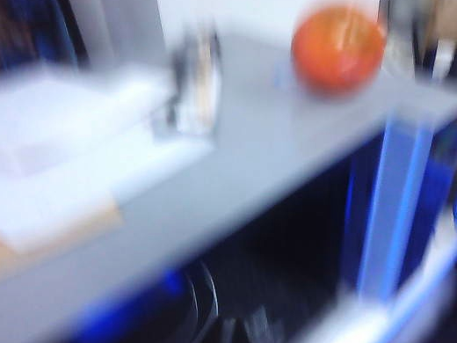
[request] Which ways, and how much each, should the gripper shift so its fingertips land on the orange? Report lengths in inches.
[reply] right 2.3 / up 0.4 / forward 9.5
